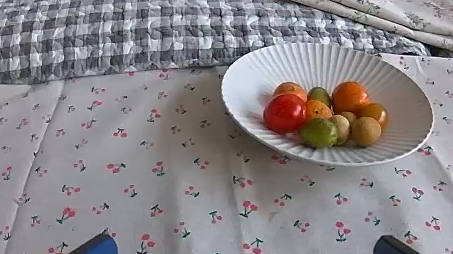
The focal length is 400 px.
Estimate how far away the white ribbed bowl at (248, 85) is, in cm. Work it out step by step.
True span ≈ 21.0 cm
Edges: (221, 89), (433, 117)
Apparent span = √((433 - 221)² + (117 - 89)²) = 214 px
Distance = focal length · true span / apparent span = 400 · 21.0 / 214 = 39.3 cm
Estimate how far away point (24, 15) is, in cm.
45.7
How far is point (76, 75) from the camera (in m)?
0.448
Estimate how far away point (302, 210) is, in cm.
31.9
